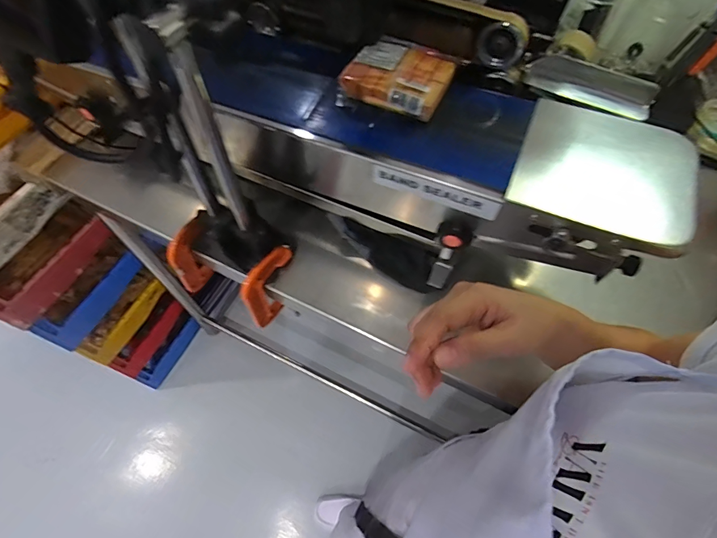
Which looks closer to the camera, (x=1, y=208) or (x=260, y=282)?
(x=260, y=282)

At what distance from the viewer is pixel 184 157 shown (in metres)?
0.381

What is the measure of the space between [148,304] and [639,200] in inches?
41.91

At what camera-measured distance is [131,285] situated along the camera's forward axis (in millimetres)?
982

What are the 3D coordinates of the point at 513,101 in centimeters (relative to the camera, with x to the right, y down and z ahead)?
(16.9, -18.2, 41.4)

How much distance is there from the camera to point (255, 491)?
1.154 meters

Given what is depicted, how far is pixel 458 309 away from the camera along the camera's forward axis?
0.763ft

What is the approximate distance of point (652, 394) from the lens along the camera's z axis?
21.9 cm

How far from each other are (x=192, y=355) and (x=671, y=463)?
128.3 centimetres

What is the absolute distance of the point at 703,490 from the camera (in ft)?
0.545

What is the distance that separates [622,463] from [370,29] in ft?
1.244

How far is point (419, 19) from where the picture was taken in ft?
1.328

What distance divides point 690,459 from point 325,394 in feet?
3.869

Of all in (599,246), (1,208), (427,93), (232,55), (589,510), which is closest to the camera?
(589,510)

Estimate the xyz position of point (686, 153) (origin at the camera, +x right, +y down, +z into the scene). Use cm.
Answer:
(31.5, -11.1, 36.5)

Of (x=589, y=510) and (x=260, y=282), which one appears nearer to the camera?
(x=589, y=510)

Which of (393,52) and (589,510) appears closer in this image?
(589,510)

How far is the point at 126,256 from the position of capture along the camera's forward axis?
926 millimetres

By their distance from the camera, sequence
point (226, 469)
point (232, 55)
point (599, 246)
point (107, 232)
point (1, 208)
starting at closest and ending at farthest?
point (599, 246)
point (232, 55)
point (1, 208)
point (107, 232)
point (226, 469)

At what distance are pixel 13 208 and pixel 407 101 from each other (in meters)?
0.659

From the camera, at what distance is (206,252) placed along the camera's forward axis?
0.497 metres

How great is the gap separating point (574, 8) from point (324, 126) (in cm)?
57.1

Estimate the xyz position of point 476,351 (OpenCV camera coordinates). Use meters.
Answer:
(0.071, 0.050, 0.230)
